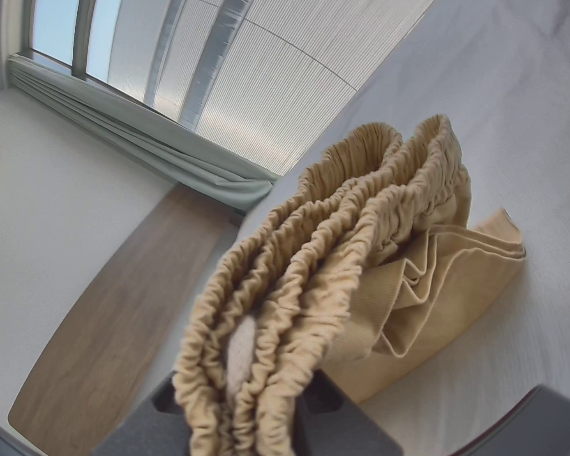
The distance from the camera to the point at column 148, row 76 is 867 millimeters.
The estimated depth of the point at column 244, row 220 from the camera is 1210 millimeters.
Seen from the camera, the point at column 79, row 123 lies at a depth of 863 millimeters.
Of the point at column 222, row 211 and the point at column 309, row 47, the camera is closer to the point at column 309, row 47.
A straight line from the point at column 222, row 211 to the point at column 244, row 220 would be 146 millimeters long.
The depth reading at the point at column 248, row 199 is 1103 millimeters.
